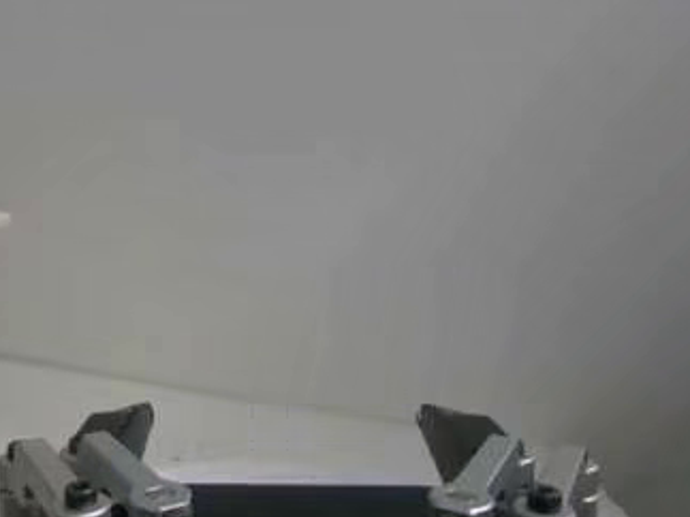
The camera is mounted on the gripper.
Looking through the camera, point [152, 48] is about 0.634 meters away.
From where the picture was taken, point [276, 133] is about 0.650 meters away.
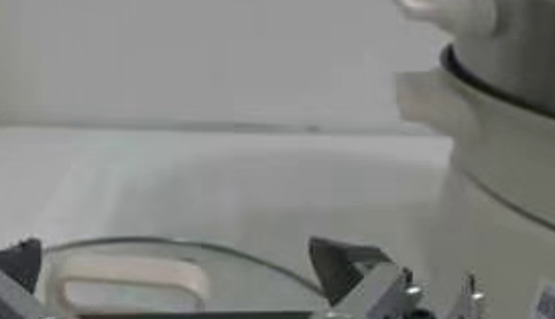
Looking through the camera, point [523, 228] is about 0.381 meters away.
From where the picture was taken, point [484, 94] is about 0.383 meters away.
